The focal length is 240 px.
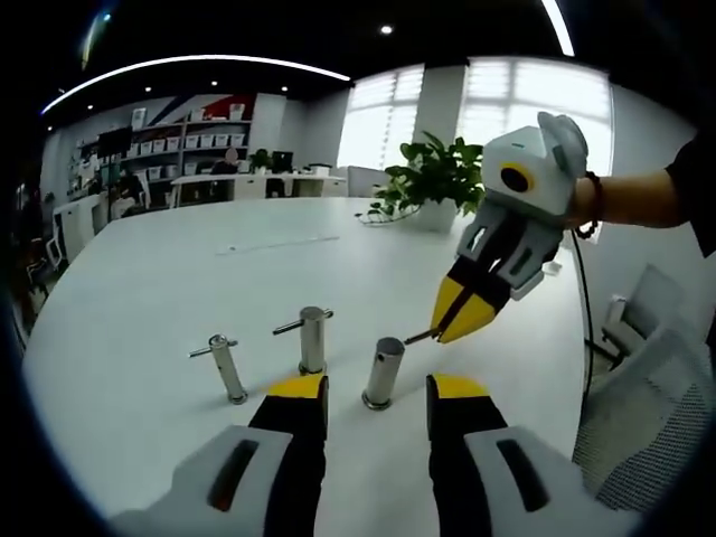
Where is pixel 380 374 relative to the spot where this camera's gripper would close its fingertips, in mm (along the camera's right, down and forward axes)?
(3, 13, 41)

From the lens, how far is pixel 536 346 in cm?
27.2

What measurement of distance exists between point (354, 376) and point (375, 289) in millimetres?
177

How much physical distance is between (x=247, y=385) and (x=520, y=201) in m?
0.265

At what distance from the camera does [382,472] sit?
0.119 meters

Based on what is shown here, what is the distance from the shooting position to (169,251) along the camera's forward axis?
1.174ft

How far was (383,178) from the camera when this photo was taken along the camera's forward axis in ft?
5.962

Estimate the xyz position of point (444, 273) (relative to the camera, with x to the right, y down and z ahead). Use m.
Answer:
(0.147, 0.002, 0.466)

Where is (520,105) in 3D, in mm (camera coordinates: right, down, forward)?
(1582, -1778, 1677)

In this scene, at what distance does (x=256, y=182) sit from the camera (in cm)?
249.4

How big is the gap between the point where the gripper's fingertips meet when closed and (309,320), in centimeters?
7.5

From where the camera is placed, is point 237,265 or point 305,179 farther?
point 305,179

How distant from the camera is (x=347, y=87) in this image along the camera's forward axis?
377.5 centimetres

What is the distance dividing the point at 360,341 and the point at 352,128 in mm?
4572

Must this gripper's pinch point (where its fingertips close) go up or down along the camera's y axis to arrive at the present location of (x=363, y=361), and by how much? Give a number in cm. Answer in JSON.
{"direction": "down", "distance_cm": 2.9}

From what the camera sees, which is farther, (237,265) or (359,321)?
(237,265)

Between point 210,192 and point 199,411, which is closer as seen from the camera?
point 199,411

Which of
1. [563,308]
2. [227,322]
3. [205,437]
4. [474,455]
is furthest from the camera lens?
[563,308]

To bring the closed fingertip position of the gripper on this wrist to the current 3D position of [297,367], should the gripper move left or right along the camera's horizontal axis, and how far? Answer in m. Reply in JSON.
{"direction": "left", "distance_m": 0.073}

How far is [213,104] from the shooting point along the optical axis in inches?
129.88

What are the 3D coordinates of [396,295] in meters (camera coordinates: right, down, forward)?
(0.036, 0.035, 0.354)

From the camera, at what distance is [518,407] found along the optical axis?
175 mm

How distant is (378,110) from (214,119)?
11.284 feet

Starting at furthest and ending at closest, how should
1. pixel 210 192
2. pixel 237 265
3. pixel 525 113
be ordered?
pixel 210 192, pixel 525 113, pixel 237 265

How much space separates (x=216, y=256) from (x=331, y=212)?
1.744 feet

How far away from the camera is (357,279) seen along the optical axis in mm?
385

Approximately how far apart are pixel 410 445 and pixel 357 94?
5006mm
